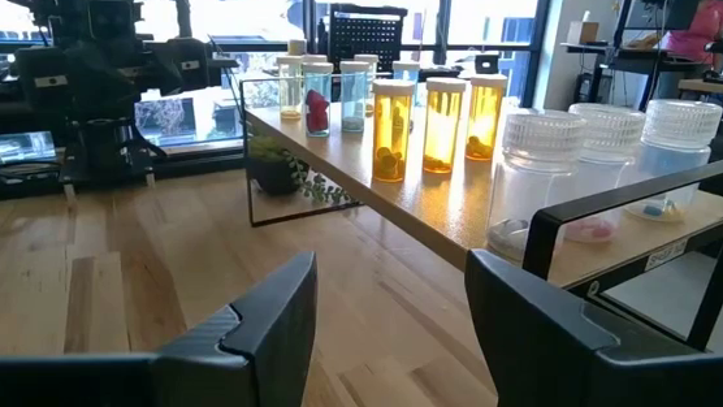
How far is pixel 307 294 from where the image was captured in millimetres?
89

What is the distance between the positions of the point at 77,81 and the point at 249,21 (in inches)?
130.01

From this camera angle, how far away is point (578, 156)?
6.73 inches

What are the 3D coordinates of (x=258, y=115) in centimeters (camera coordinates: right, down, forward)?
(-10.9, -9.4, 44.4)

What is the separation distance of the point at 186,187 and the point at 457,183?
1.601 feet

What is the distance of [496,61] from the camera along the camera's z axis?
2.964 m

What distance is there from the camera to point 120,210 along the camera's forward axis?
55.7 cm

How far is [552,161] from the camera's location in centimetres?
16.7

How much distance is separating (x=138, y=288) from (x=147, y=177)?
0.294 metres

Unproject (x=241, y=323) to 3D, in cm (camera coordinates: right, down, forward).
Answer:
(-1.9, 1.9, 6.7)

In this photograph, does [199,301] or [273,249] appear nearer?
[199,301]

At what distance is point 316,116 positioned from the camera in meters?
0.365

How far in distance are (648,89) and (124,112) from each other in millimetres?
3377

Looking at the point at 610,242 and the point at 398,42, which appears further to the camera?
the point at 398,42

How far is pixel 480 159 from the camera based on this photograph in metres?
0.324

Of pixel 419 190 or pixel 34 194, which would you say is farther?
pixel 34 194

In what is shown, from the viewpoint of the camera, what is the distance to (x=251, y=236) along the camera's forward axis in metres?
0.504

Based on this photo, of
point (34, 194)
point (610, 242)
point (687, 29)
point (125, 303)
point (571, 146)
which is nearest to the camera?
point (571, 146)

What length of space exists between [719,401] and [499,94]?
287 millimetres

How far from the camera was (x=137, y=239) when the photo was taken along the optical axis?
1.592 feet

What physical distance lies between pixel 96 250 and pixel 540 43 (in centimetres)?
536.8

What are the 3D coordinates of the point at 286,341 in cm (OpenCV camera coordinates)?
(-1.3, 2.4, 7.5)

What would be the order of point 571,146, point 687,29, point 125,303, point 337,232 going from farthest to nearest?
point 687,29
point 337,232
point 125,303
point 571,146
